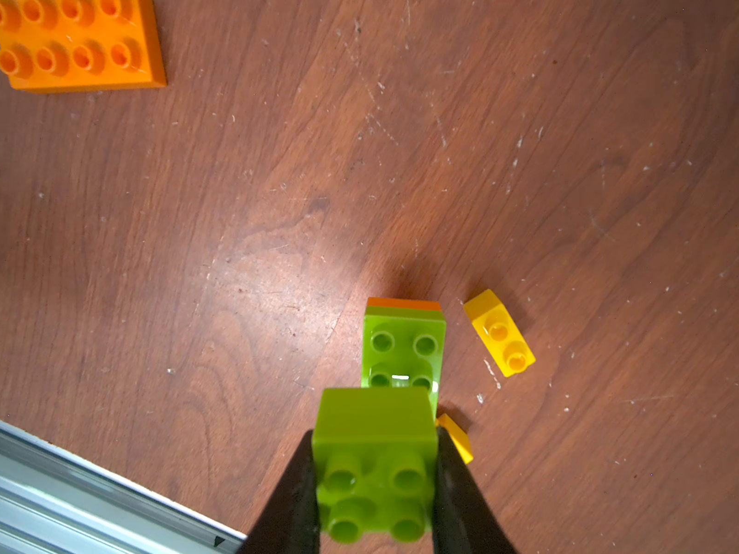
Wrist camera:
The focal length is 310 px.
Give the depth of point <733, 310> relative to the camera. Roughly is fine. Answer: Roughly 15 centimeters
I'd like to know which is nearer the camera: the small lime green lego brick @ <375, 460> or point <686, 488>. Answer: The small lime green lego brick @ <375, 460>
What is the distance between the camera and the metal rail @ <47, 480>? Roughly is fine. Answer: Roughly 22 centimeters
